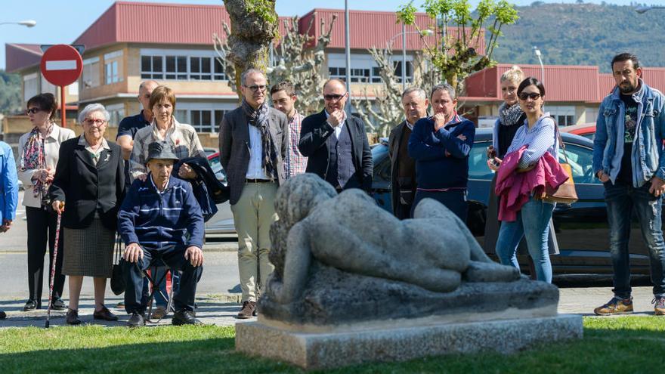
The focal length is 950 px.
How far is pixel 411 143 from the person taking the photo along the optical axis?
792cm

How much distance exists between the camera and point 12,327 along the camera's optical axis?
27.2ft

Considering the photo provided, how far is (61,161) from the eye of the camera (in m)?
8.97

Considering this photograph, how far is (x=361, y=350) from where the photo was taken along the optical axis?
207 inches

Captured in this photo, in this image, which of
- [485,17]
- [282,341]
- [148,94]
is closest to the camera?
[282,341]

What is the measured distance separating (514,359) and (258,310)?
1.63m

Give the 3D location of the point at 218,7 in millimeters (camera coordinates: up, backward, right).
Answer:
(11242, -59688, -7187)

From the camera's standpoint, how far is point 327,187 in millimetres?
5945

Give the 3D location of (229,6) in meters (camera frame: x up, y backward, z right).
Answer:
(2.13, -11.23, -1.22)

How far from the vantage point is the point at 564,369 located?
17.0 ft

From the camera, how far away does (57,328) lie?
8109mm

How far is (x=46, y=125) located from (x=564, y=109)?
55126 mm

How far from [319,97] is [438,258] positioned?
3183cm

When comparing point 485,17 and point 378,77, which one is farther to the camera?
point 378,77

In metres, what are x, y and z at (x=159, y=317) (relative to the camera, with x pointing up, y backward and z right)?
(-1.19, -8.64, -1.57)

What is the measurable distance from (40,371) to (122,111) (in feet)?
184

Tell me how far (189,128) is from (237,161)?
0.83 m

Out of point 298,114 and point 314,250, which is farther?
point 298,114

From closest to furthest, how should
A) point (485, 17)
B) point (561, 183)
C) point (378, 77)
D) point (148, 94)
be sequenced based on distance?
point (561, 183), point (148, 94), point (485, 17), point (378, 77)

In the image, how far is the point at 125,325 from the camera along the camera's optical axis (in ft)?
27.4

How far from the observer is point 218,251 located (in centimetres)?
1555

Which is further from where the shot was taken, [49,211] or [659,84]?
[659,84]

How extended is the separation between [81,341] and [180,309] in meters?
1.09
